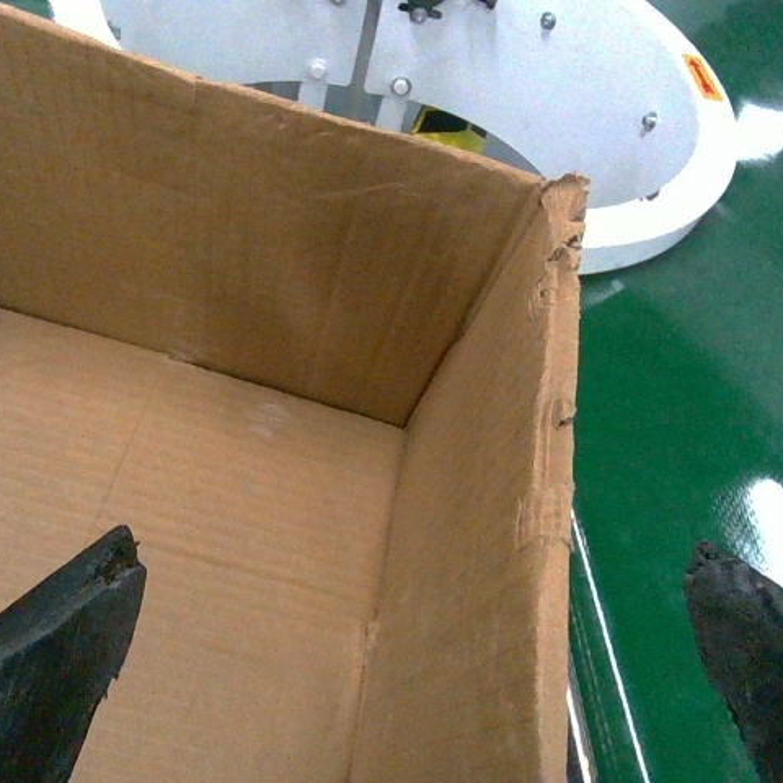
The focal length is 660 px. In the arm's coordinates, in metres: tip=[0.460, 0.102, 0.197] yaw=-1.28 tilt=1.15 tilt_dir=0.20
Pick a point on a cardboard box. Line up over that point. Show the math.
Cardboard box: pixel (238, 325)
Going straight down, the gripper lands at: (275, 747)
Offset right in the picture: about -0.038 m
Offset up in the picture: about 0.183 m
Picture right, in the arm's axes = (cos(yaw), sin(yaw)) = (cos(-1.28), sin(-1.28)) = (0.287, -0.958)
Picture up, in the arm's axes = (-sin(yaw), cos(yaw)) = (0.958, 0.287)
Move = offset right * picture right + offset up * picture up = -0.038 * (0.287, -0.958) + 0.183 * (0.958, 0.287) = (0.164, 0.089) m
Target = tip + move = (0.460, 0.102) + (0.164, 0.089) = (0.624, 0.191) m
Length of the move = sqrt(0.164^2 + 0.089^2) = 0.187 m
Lined up to begin with (within 0.02 m)? 0.187 >= 0.02, so no
